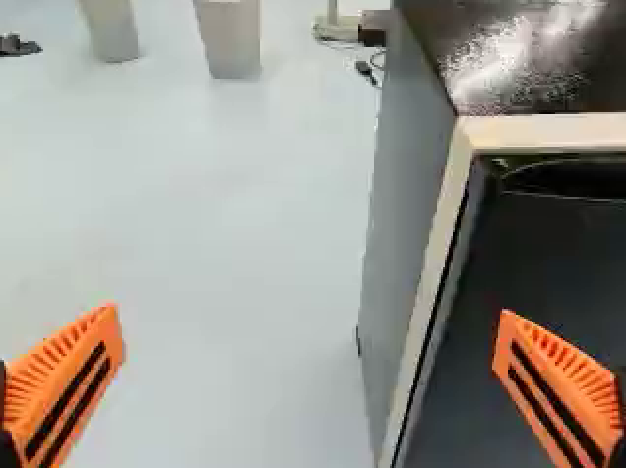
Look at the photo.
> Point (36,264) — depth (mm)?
1289mm
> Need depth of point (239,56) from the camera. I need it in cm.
208.6cm
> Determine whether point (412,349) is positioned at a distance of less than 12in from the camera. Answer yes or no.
no
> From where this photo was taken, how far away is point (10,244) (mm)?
1346mm
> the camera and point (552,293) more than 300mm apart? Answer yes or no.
yes
